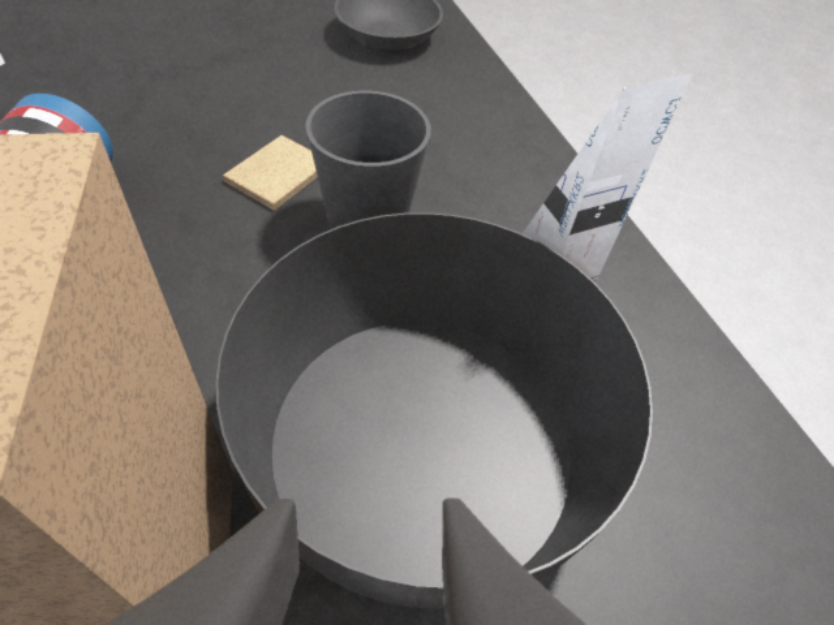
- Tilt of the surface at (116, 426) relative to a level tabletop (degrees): 90
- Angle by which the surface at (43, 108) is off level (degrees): 9
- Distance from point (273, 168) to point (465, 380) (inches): 9.3
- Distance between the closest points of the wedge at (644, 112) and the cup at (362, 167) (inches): 3.0
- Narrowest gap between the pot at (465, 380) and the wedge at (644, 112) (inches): 0.9
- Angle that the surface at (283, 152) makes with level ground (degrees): 0
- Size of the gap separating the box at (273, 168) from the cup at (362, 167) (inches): 1.4
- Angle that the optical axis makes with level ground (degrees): 52
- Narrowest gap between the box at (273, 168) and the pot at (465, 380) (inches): 5.0
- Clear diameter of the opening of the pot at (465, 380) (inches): 7.8
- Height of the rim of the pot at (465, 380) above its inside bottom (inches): 3.3
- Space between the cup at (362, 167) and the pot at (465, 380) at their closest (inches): 1.7
